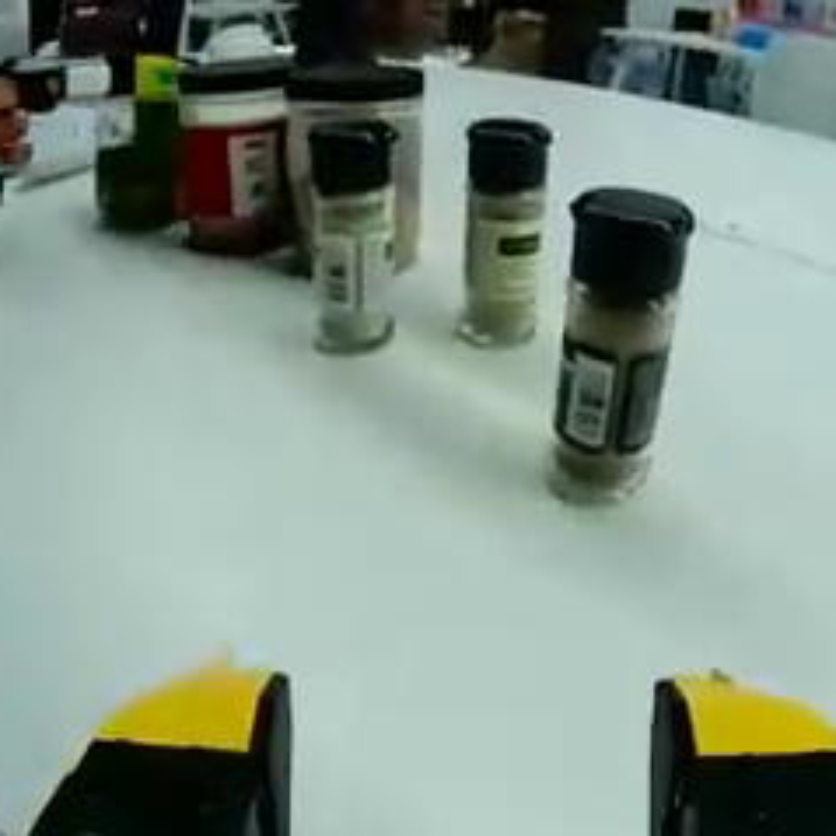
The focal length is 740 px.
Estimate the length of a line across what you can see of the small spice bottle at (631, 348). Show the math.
Physical span: about 3.5 cm
Opposite edges: (565, 342), (669, 352)
Span in the image = sqrt((669 - 565)^2 + (352 - 342)^2) = 104 px
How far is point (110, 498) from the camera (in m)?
0.252
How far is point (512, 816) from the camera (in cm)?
15.6
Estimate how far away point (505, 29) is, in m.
5.233
